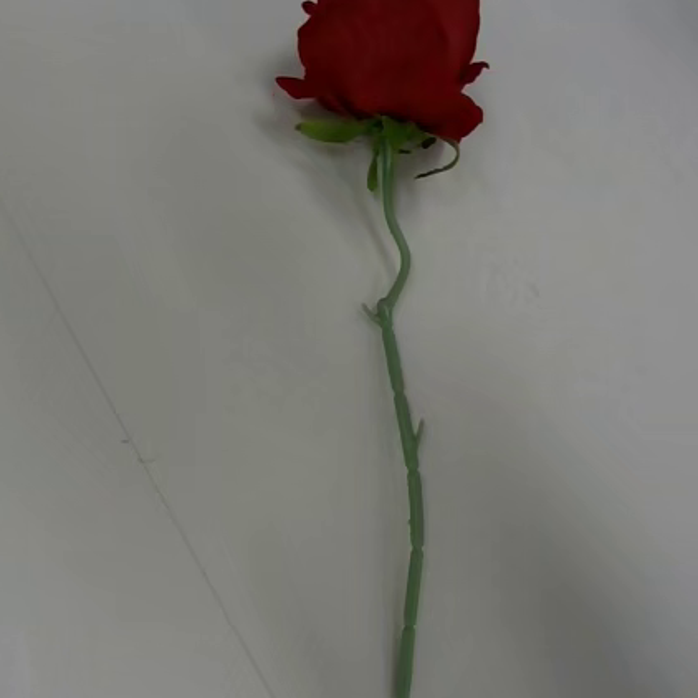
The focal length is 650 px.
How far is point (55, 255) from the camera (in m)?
0.262
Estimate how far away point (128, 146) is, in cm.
27.8
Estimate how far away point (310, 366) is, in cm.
28.2
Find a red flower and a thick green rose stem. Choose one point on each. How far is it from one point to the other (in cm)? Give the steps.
Red flower: at (396, 33), depth ≈ 25.6 cm
Thick green rose stem: at (404, 665), depth ≈ 26.7 cm
Gap in the image plane ≈ 25.5 cm
Depth gap = 26.7 − 25.6 = 1.1 cm
Total distance = √(gap in the image plane² + depth gap²) = √(25.5² + 1.1²) = 25.5 cm
